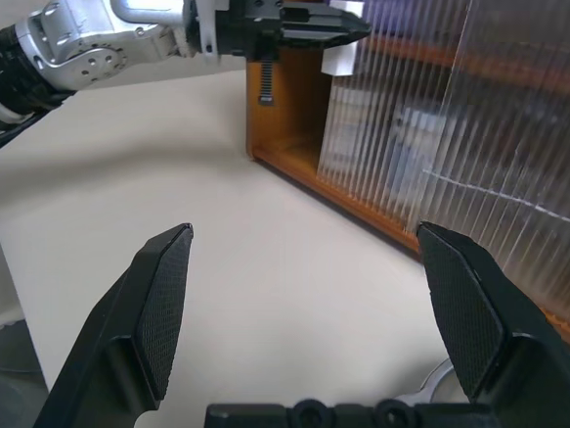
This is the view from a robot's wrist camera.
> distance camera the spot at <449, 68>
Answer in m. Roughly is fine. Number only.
0.29
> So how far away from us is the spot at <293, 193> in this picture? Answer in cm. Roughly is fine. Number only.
46
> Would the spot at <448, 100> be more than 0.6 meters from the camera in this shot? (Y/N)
N
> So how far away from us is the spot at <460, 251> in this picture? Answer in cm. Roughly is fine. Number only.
9
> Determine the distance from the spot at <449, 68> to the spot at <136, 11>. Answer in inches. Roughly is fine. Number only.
9
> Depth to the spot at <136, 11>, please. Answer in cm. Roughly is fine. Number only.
27
